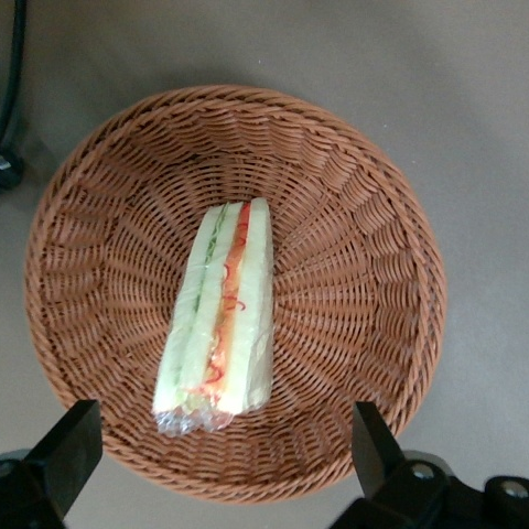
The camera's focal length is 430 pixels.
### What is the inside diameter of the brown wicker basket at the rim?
271 mm

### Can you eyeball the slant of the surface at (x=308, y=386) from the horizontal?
1°

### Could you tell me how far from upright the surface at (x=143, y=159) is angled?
31°

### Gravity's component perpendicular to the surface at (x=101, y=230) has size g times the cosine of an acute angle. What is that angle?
56°

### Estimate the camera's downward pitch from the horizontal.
78°

